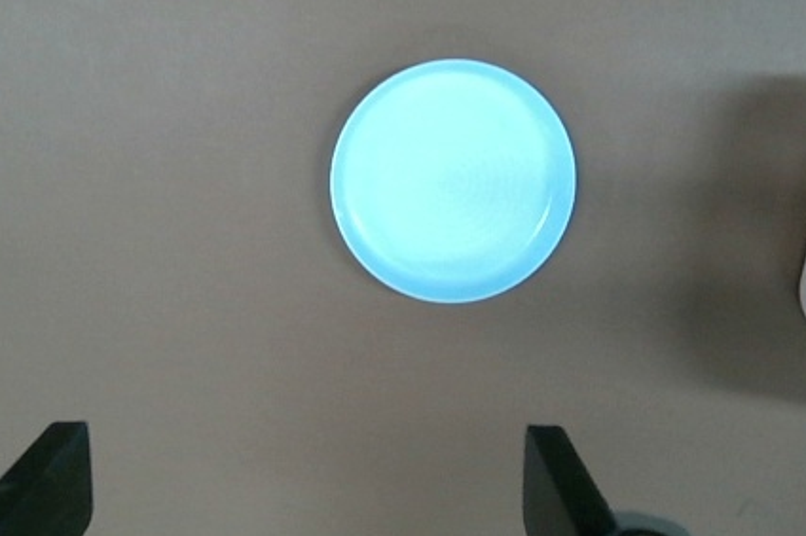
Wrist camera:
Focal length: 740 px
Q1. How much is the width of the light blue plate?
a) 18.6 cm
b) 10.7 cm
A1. a) 18.6 cm

